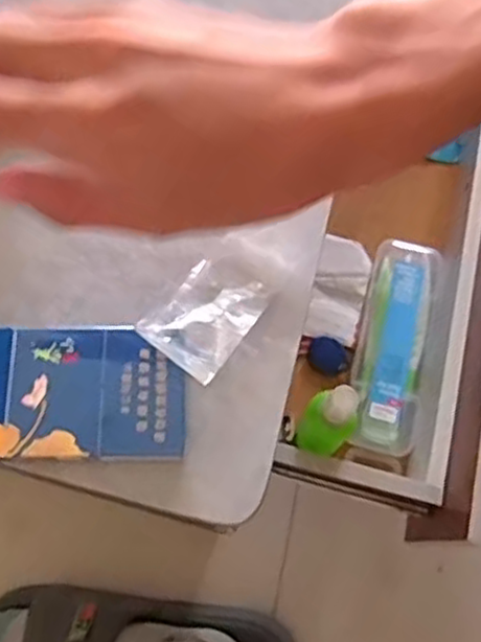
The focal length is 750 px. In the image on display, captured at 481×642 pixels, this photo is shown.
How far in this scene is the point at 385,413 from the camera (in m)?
0.559

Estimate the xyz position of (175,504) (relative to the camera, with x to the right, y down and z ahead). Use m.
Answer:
(-0.028, 0.076, 0.322)

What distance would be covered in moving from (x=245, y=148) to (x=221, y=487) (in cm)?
15.5

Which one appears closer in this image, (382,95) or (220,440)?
(382,95)

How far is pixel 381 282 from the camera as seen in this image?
0.602 meters

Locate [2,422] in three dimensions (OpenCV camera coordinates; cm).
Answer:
(-10.0, 4.2, 31.7)

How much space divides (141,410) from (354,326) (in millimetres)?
307

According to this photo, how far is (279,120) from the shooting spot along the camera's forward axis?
0.740 ft

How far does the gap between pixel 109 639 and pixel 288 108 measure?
1.920 ft

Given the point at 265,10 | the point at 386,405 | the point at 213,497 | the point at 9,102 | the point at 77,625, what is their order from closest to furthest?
the point at 9,102, the point at 213,497, the point at 265,10, the point at 386,405, the point at 77,625

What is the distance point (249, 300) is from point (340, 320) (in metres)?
0.259

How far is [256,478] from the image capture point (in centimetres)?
32.3

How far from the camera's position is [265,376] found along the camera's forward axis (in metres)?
0.337

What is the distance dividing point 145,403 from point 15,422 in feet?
0.182

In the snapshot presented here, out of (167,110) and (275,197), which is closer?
(167,110)

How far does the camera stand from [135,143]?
22.0 centimetres

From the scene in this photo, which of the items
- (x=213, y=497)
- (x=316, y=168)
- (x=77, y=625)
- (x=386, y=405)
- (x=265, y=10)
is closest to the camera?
(x=316, y=168)

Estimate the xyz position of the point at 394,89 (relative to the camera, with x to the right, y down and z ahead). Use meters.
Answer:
(0.048, -0.072, 0.227)

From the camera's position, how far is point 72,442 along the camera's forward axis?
315 millimetres

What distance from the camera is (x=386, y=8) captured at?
0.236 metres

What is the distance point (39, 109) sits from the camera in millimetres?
209

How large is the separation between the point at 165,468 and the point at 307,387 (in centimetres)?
27.5
